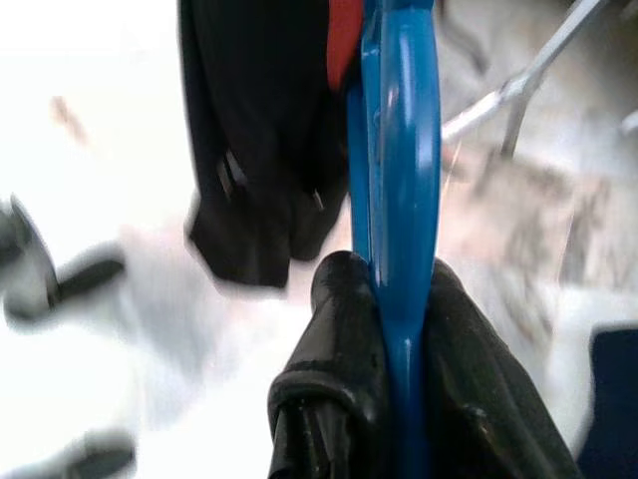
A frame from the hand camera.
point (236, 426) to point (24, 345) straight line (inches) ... 14.7
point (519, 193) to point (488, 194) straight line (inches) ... 3.7
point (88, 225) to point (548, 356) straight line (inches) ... 39.1
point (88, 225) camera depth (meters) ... 0.712
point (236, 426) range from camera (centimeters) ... 69.9
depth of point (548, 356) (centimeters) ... 89.4
